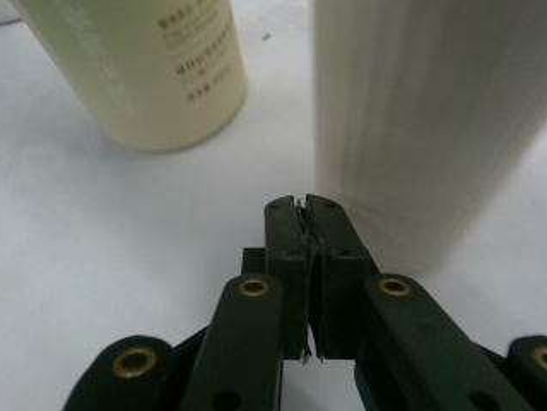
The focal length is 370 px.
distance camera the point at x=105, y=170
(Unit: cm) -> 17.2 centimeters
For this image, is the camera closer to the point at x=334, y=278 or not, when compared with the point at x=142, y=230? Yes or no? -> yes
How far off is the point at x=77, y=165 from whoever took this picture in cm? -> 17.6 centimeters
Can you tell how far the point at x=238, y=108 is from the camera in cm? -> 18.3 centimeters
Please tell me the depth of the point at x=137, y=196 as seen from the camera. (Unit: cm) -> 16.2 centimeters
